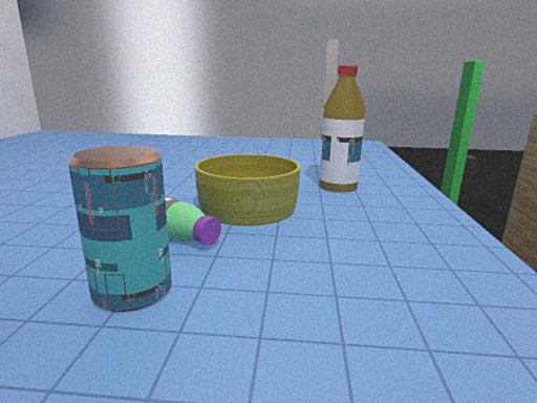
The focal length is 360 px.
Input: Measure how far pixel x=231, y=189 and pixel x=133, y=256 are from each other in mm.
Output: 182 millimeters
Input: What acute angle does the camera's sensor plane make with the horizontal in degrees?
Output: 71°
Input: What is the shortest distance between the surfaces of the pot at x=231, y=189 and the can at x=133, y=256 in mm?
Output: 126 millimeters
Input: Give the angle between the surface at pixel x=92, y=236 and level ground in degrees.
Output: 90°
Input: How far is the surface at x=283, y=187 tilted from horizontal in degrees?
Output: 89°
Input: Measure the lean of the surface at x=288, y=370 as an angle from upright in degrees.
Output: 90°
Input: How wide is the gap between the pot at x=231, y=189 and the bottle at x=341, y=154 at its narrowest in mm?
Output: 81 millimeters
